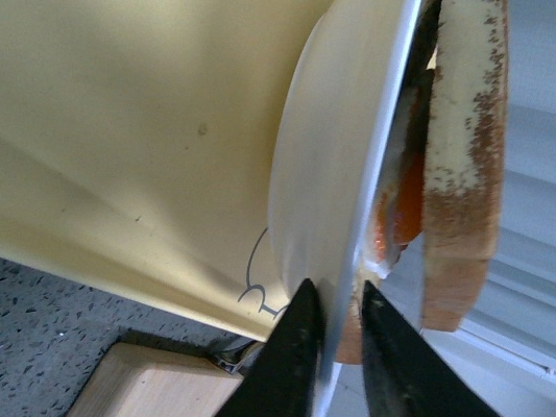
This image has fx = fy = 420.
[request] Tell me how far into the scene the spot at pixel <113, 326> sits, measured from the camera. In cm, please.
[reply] 13.3 cm from the camera.
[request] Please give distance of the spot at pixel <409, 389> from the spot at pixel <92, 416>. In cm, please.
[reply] Just about 10.3 cm.
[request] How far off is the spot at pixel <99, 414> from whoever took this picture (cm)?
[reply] Approximately 12.5 cm.
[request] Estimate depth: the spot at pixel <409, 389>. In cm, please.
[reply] That's 6.6 cm.
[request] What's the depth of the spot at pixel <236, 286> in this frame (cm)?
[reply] Close to 17.7 cm.
